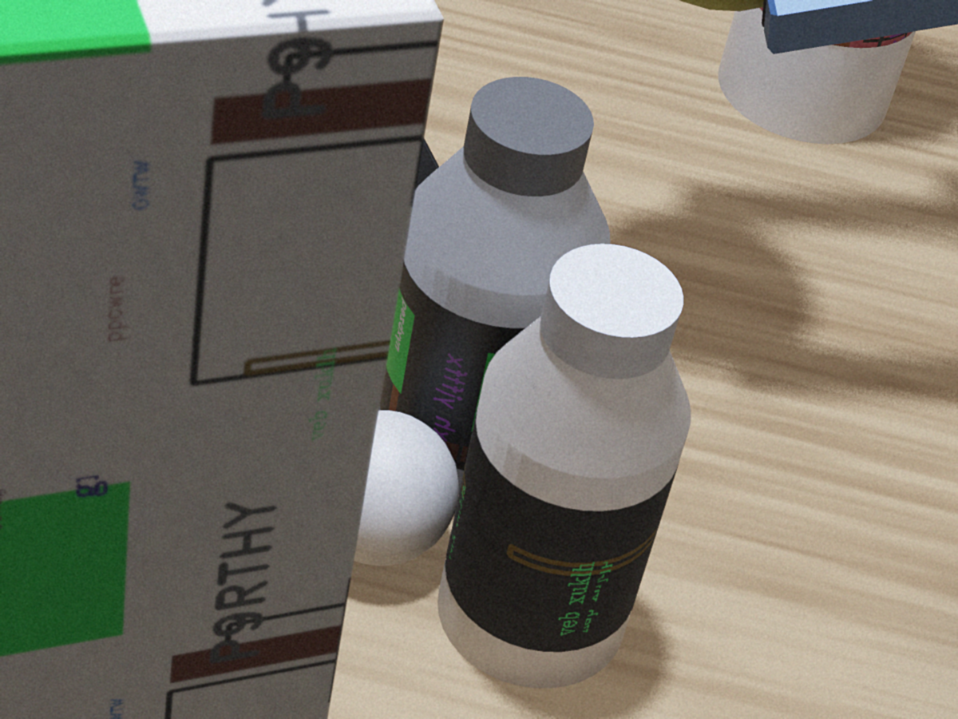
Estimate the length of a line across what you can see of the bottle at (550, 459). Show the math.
True span ≈ 4.8 cm
Edge pixels: (471, 435), (668, 495)
Span in pixels = √((668 - 471)² + (495 - 435)²) = 206 px
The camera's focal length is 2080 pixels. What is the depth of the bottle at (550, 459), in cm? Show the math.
Depth = focal length × true span / span in pixels = 2080 × 4.8 / 206 = 48.5 cm
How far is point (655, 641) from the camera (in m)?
0.538
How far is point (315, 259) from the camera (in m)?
0.249
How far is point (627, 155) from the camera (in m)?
0.681
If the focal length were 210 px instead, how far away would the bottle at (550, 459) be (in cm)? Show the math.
Depth = focal length × true span / span in pixels = 210 × 4.8 / 206 = 4.9 cm
